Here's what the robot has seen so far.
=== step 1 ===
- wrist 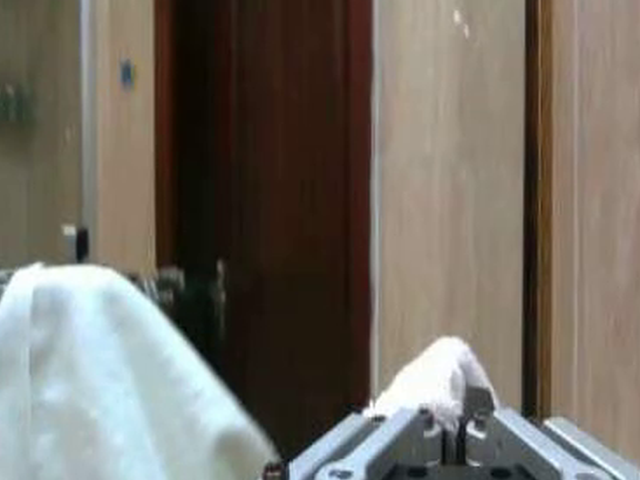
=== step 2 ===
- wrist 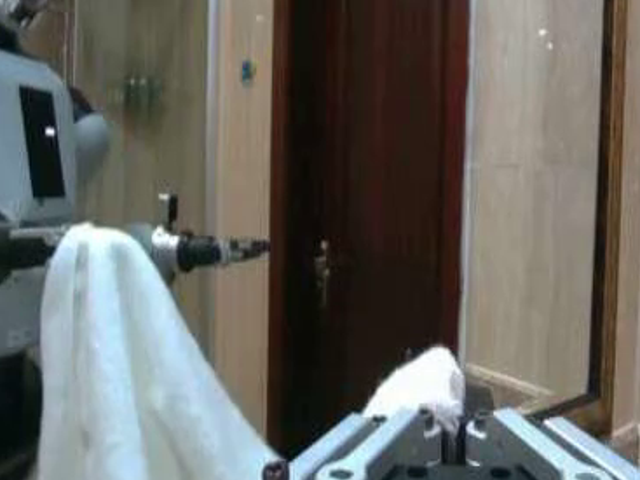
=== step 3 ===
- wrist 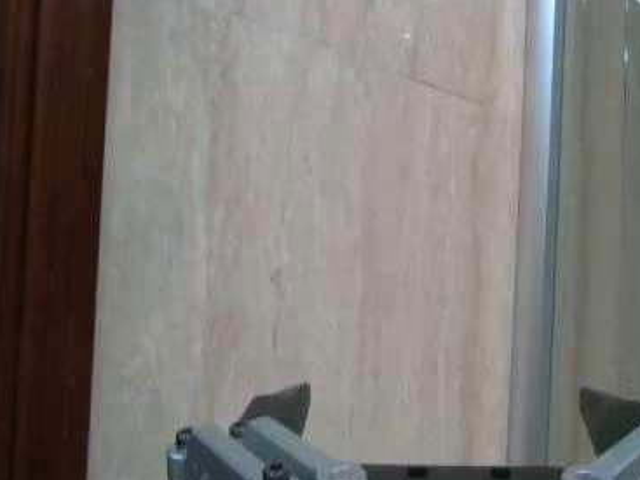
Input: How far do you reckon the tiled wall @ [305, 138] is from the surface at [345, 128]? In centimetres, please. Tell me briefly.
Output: roughly 4.5 cm
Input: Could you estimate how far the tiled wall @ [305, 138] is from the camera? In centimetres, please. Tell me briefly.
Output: Looks like 51.0 cm.
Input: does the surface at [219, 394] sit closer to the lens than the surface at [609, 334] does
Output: Yes
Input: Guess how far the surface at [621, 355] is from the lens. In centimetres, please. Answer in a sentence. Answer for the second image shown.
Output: It's 71.3 cm away.
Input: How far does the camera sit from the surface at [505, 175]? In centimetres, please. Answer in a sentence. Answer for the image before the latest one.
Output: Its depth is about 93.4 cm.
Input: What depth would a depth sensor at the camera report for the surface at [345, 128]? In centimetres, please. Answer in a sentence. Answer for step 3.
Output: It's about 53.3 cm away.
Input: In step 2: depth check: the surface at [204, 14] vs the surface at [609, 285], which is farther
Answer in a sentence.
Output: The surface at [204, 14] is further.
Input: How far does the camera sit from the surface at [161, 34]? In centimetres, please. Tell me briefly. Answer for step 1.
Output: 139.4 cm from the camera.
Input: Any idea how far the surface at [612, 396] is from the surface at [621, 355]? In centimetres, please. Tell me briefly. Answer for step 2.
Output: Estimated: 6.2 cm.
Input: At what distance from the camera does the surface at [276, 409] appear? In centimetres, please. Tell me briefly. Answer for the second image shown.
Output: 153.8 cm.
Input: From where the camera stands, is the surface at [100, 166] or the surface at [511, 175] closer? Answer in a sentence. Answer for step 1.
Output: I'd say the surface at [511, 175].
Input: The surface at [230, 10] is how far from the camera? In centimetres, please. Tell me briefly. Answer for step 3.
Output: Looks like 46.8 cm.
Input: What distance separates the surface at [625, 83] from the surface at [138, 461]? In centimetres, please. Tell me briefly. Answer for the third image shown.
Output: Looks like 57.3 cm.
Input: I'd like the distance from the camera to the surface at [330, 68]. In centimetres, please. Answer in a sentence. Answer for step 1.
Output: It's roughly 108.0 cm from the lens.
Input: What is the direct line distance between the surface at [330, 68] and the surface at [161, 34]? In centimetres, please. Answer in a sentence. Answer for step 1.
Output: I get 51.0 cm.
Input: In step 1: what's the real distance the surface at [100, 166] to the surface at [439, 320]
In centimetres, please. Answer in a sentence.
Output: The distance is about 115.4 cm.
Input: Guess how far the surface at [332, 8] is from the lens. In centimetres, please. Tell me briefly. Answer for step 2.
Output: 150.1 cm.
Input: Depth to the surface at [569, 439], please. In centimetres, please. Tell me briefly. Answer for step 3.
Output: Maybe 64.3 cm.
